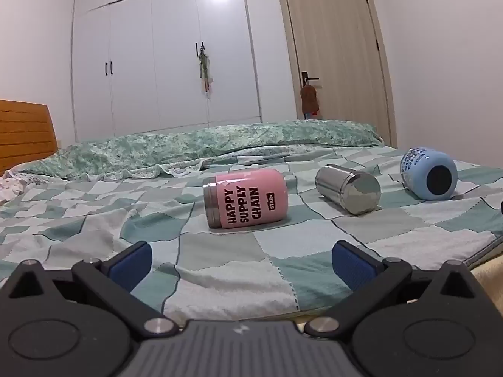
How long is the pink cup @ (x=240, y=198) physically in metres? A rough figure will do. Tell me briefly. The longest measurement of the pink cup @ (x=240, y=198) is around 0.1m.
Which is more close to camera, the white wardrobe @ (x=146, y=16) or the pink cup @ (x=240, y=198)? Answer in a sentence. Between the white wardrobe @ (x=146, y=16) and the pink cup @ (x=240, y=198), the one that comes first in depth is the pink cup.
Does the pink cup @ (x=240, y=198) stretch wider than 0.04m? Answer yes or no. yes
